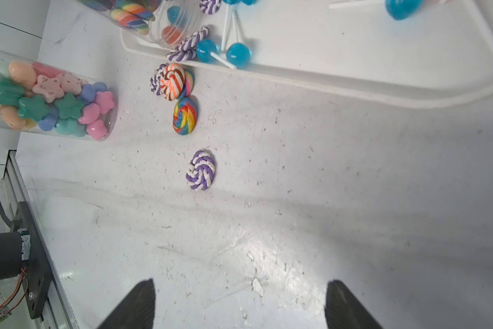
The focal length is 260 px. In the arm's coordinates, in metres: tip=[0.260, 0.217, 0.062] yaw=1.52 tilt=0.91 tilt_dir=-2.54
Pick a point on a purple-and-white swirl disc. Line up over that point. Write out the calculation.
Purple-and-white swirl disc: pixel (201, 172)
Where the gripper would land: (300, 270)
Offset right in the picture ≈ -0.070 m
Offset up in the picture ≈ 0.051 m
Picture right, in the arm's axes = (cos(yaw), sin(yaw)) = (cos(1.52), sin(1.52)) = (0.051, 0.999)
Picture up, in the arm's axes = (-sin(yaw), cos(yaw)) = (-0.999, 0.051)
Move = offset right × picture right + offset up × picture up = -0.070 × (0.051, 0.999) + 0.051 × (-0.999, 0.051) = (-0.055, -0.067) m
Target = tip + move = (0.260, 0.217) + (-0.055, -0.067) = (0.205, 0.150) m
Length of the move = √((-0.055)² + (-0.067)²) = 0.087 m
Lined up before the move (within 0.02 m)? 0.087 ≥ 0.02, so no
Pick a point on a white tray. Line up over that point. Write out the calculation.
White tray: pixel (421, 62)
Where the gripper would land: (300, 270)
Offset right in the picture ≈ 0.062 m
Offset up in the picture ≈ 0.084 m
Picture right, in the arm's axes = (cos(yaw), sin(yaw)) = (cos(1.52), sin(1.52)) = (0.051, 0.999)
Picture up, in the arm's axes = (-sin(yaw), cos(yaw)) = (-0.999, 0.051)
Move = offset right × picture right + offset up × picture up = 0.062 × (0.051, 0.999) + 0.084 × (-0.999, 0.051) = (-0.081, 0.066) m
Target = tip + move = (0.260, 0.217) + (-0.081, 0.066) = (0.179, 0.283) m
Length of the move = √((-0.081)² + 0.066²) = 0.104 m
Lined up before the move (within 0.02 m)? 0.104 ≥ 0.02, so no
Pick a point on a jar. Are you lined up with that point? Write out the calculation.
Jar: pixel (14, 93)
Where the gripper would land: (300, 270)
Offset right in the picture ≈ -0.218 m
Offset up in the picture ≈ 0.116 m
Picture right, in the arm's axes = (cos(yaw), sin(yaw)) = (cos(1.52), sin(1.52)) = (0.051, 0.999)
Picture up, in the arm's axes = (-sin(yaw), cos(yaw)) = (-0.999, 0.051)
Move = offset right × picture right + offset up × picture up = -0.218 × (0.051, 0.999) + 0.116 × (-0.999, 0.051) = (-0.127, -0.212) m
Target = tip + move = (0.260, 0.217) + (-0.127, -0.212) = (0.133, 0.005) m
Length of the move = √((-0.127)² + (-0.212)²) = 0.247 m
Lined up (within 0.02 m)? 0.247 ≥ 0.02, so no
